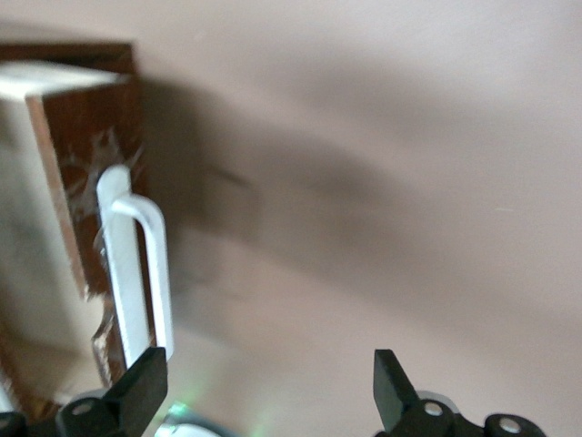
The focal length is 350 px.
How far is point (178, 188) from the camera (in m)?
0.427
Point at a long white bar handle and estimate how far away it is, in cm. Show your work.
Location: (122, 207)
Opposite edges: (109, 267), (166, 259)
Size in pixels = √((166 − 109)² + (267 − 259)²) = 58 px
Real size ≈ 4.3 cm
Depth = focal length × real size ÷ size in pixels = 350 × 4.3 ÷ 58 = 25.9 cm
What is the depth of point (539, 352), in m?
0.407
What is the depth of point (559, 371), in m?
0.413
